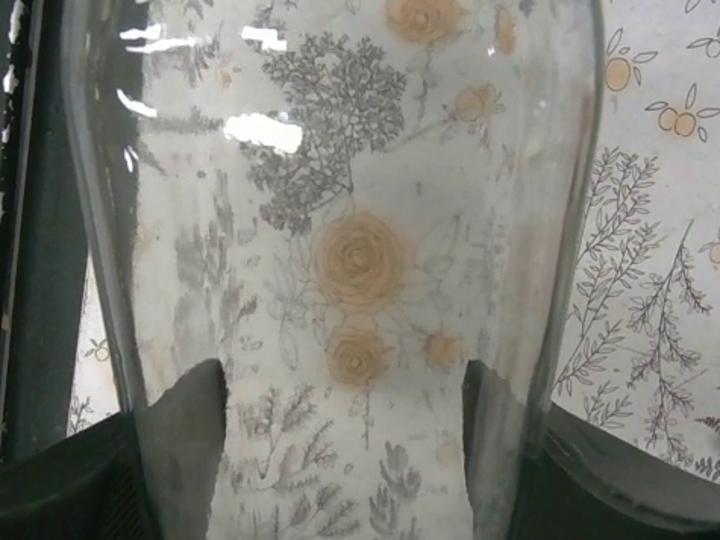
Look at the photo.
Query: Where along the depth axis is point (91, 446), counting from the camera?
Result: 3.5 inches
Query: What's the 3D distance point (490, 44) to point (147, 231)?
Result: 6.2 inches
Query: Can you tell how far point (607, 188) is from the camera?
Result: 10.9 inches
